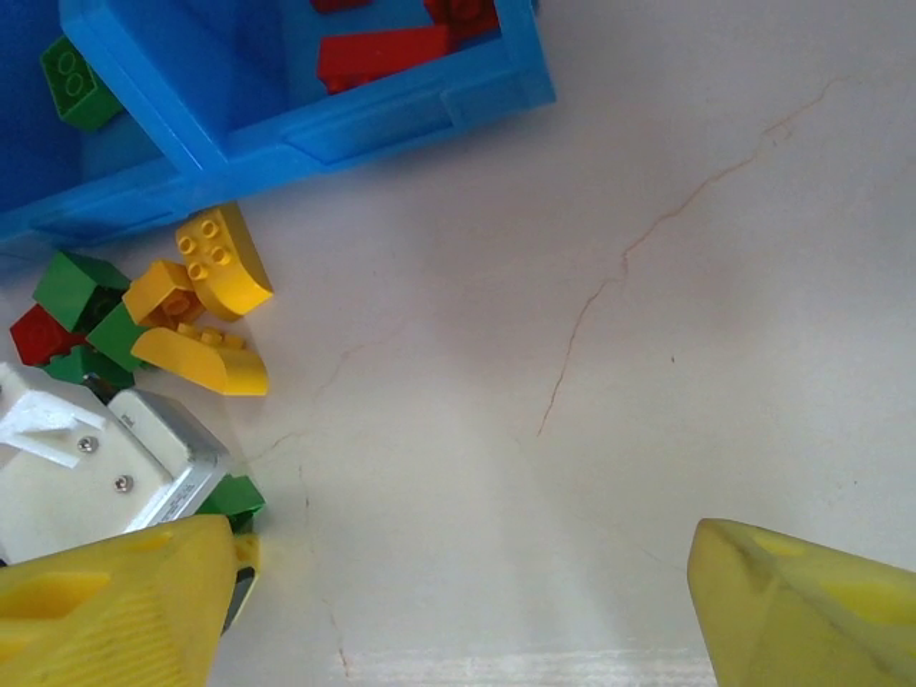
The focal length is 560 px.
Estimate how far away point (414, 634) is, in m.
0.26
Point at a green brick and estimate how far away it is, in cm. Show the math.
Location: (83, 100)
Edges: (44, 52), (102, 125)
Size in pixels = sqrt((102 - 44)^2 + (125 - 52)^2) = 93 px
Actual size ≈ 5.2 cm
Distance from the camera = focal length * actual size / size in pixels = 560 * 5.2 / 93 = 31.3 cm
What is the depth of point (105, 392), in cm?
30.5
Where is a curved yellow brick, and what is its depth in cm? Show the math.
Location: (215, 361)
Edges: (148, 332), (268, 382)
Size in pixels = sqrt((268 - 148)^2 + (382 - 332)^2) = 130 px
Actual size ≈ 6.4 cm
Distance from the camera = focal length * actual size / size in pixels = 560 * 6.4 / 130 = 27.6 cm
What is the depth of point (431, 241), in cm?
27.2
